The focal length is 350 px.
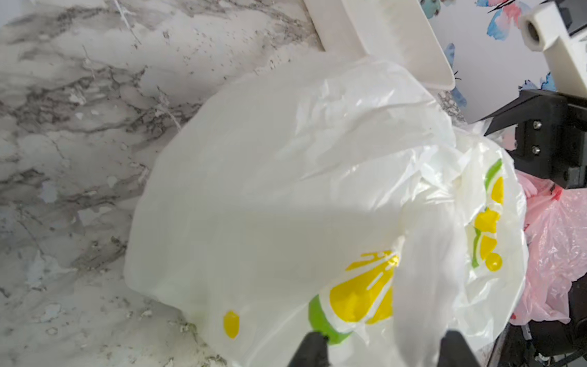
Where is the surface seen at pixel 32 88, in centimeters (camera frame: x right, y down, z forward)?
(-16.0, -5.9, 26.4)

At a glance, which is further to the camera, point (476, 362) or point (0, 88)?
point (0, 88)

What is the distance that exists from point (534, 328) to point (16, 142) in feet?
1.86

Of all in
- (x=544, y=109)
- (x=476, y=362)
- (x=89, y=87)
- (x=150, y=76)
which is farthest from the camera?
(x=150, y=76)

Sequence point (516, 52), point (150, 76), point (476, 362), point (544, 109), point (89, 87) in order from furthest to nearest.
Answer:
point (516, 52)
point (150, 76)
point (89, 87)
point (544, 109)
point (476, 362)

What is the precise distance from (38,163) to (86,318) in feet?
0.30

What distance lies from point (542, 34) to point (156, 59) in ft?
1.02

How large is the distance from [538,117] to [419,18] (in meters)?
0.41

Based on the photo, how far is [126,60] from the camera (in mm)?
306

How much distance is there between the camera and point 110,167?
0.27m

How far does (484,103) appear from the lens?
71.5 cm

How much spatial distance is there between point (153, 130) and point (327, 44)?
25.5 centimetres

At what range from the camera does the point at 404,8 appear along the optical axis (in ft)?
1.93

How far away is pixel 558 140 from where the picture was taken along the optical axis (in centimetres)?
23.2

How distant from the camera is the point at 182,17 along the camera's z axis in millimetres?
353

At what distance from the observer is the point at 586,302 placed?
0.38 meters

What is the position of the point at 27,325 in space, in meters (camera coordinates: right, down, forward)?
(-0.129, 0.065, 0.222)

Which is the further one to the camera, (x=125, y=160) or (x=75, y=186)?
(x=125, y=160)

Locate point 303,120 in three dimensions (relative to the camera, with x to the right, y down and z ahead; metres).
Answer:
(0.005, -0.025, 0.147)

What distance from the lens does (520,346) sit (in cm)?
43.9

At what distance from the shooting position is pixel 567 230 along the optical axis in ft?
1.21

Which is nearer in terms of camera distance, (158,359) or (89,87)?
(158,359)

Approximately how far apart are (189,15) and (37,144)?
0.576 ft
